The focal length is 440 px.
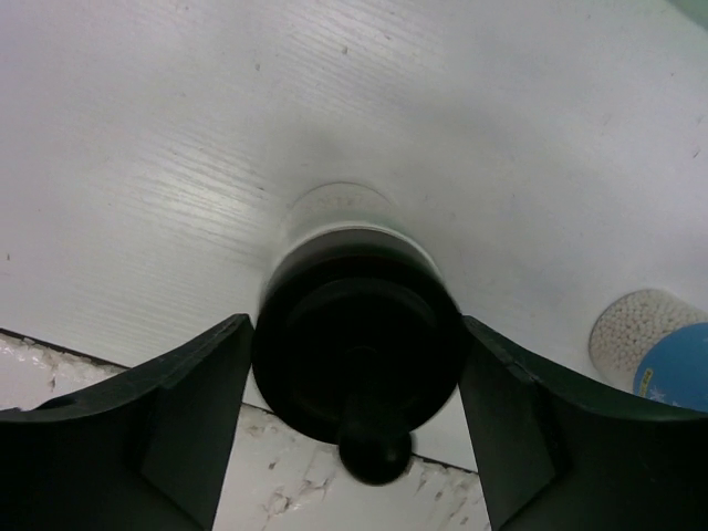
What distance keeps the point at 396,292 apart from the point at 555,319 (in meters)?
0.171

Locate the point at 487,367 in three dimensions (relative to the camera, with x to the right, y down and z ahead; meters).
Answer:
(0.035, 0.026, 0.110)

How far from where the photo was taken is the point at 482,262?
9.05 inches

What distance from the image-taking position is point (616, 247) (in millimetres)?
232

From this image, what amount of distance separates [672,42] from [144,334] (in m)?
0.296

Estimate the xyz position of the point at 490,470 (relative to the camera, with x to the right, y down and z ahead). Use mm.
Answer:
(35, 52, 109)

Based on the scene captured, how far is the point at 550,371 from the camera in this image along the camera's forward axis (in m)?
0.092

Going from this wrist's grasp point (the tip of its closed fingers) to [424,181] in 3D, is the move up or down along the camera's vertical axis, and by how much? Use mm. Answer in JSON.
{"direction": "up", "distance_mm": 61}

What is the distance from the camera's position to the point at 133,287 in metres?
0.223

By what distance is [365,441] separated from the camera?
0.078 m

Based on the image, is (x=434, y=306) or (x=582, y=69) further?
(x=582, y=69)

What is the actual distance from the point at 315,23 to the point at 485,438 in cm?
17.4

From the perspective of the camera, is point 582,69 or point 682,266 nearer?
point 582,69

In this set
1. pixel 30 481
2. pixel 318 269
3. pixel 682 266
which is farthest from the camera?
pixel 682 266

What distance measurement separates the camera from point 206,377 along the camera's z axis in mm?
107

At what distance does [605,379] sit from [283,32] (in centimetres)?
24.6

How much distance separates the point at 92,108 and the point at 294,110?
90 mm

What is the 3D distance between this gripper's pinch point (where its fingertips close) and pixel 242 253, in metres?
0.093

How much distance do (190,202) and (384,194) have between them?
9.4cm

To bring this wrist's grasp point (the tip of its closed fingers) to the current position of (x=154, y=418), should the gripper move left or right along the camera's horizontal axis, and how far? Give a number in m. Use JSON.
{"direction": "left", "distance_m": 0.036}

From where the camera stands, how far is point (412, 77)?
19.7cm

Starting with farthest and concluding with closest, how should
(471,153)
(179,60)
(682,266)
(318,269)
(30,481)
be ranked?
1. (682,266)
2. (471,153)
3. (179,60)
4. (318,269)
5. (30,481)

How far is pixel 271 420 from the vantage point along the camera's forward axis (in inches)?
10.13

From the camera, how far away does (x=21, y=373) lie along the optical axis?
23.6 cm

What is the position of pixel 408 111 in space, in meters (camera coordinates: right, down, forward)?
(0.027, -0.071, 0.202)

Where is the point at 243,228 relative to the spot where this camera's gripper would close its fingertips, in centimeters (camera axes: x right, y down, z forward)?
(-5.3, -3.8, 6.7)
